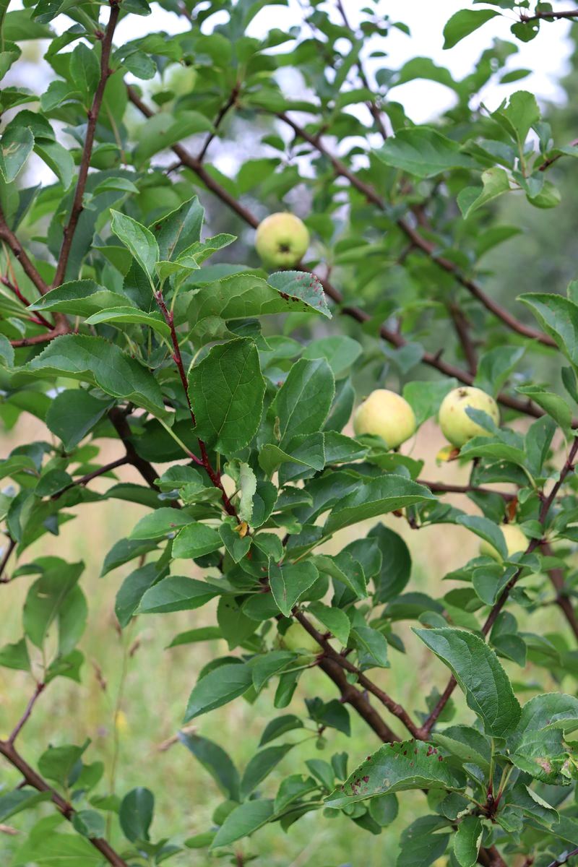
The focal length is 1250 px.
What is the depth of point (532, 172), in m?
0.921
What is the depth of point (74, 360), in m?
0.744
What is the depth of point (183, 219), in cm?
79.1
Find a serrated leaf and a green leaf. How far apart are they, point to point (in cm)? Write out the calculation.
Serrated leaf: pixel (396, 773), depth ≈ 72.6 cm
Green leaf: pixel (100, 368), depth ≈ 75.1 cm
Difference in the image plane ≈ 29.4 cm
Depth difference = 75.1 - 72.6 = 2.5 cm
Distance = sqrt(difference in the image plane^2 + depth difference^2) = sqrt(29.4^2 + 2.5^2) = 29.5 cm
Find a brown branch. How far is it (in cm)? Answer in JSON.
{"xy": [324, 283], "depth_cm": 122.5}
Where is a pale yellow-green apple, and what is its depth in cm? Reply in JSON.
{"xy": [386, 417], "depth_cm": 97.7}
